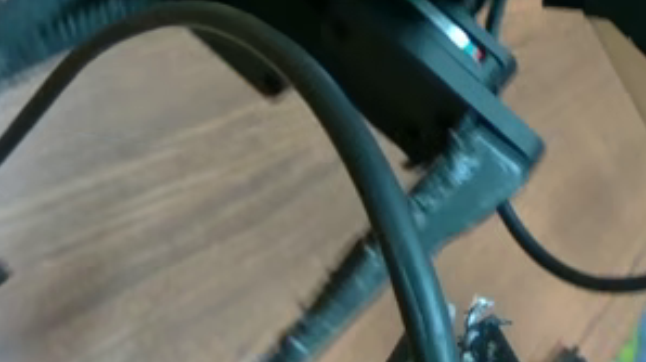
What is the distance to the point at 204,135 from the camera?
1.915ft

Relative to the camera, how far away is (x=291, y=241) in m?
0.600

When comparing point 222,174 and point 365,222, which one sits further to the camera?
point 365,222

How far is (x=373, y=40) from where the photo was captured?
19.1 centimetres

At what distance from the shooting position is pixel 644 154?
3.152 ft

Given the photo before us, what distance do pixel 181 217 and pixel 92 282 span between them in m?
0.076

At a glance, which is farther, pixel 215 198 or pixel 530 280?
pixel 530 280

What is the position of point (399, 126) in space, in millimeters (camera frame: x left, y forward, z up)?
(-23, 213, 16)

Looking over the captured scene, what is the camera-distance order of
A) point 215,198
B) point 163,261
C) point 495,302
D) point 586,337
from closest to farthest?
point 163,261
point 215,198
point 495,302
point 586,337

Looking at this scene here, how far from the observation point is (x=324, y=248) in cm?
61.5

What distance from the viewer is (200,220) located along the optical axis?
1.843 ft

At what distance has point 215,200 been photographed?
0.573 meters

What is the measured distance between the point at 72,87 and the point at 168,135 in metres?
0.073

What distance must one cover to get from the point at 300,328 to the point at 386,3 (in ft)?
0.288

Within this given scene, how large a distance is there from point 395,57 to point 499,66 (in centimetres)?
3.1

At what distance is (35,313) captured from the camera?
48.7 centimetres

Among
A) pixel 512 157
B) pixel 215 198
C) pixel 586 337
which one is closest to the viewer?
pixel 512 157

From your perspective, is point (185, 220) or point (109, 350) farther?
point (185, 220)

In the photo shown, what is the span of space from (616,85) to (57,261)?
0.784 metres

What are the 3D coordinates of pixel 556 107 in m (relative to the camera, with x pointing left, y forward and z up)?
(-0.299, 0.871, 0.093)

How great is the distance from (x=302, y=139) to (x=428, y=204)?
45.7cm

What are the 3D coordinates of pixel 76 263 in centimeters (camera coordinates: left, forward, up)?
(15.6, 50.6, -5.2)

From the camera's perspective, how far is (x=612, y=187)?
0.887 metres
